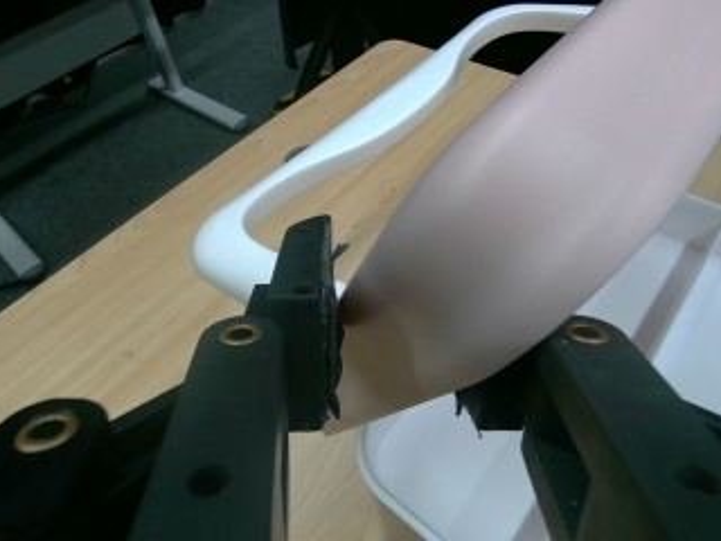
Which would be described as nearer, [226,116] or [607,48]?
[607,48]

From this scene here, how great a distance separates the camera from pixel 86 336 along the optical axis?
0.388 m

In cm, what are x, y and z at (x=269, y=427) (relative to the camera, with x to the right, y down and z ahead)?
(-1.1, 1.9, 5.9)

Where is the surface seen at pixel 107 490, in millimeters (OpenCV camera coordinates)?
(-33, 28, 62)

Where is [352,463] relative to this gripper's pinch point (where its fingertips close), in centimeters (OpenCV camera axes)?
(-0.8, 12.7, 20.2)

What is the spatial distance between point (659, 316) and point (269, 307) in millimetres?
231

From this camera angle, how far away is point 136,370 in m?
0.364

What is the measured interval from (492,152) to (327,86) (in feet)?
1.851

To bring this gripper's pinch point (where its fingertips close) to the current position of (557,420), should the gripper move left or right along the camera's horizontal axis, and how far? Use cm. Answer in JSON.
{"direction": "right", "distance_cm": 2.8}

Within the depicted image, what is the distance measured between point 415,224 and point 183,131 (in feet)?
5.899

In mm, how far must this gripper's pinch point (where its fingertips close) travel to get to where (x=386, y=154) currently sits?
410

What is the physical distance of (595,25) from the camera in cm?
6.9

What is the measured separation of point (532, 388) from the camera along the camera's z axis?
84 mm

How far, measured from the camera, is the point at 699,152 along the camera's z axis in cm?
6.7

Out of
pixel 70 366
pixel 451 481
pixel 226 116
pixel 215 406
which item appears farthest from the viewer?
pixel 226 116

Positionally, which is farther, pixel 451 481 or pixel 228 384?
pixel 451 481

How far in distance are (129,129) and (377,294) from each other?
1.903 meters

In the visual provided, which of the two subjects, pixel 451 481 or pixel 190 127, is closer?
pixel 451 481

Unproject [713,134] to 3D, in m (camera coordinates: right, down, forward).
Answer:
(0.048, -0.019, 0.068)

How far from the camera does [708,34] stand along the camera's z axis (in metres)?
0.066

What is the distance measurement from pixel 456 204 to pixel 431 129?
0.476 m

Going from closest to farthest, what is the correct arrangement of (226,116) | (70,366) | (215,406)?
(215,406), (70,366), (226,116)

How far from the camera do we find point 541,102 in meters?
0.067

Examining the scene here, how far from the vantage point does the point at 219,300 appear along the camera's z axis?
40.0 centimetres

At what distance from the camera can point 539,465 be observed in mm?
79

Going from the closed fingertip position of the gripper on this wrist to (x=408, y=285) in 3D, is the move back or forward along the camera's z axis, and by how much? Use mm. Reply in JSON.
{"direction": "back", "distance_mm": 30}

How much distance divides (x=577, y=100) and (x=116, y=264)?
44.5 centimetres
